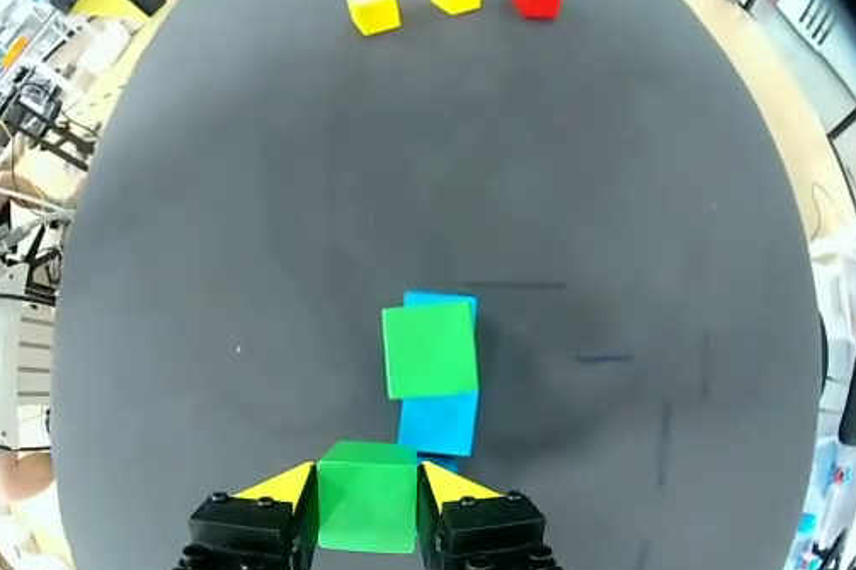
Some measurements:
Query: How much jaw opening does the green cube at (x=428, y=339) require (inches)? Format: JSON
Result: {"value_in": 1.1}
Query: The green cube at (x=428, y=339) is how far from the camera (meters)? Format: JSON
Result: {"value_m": 0.115}
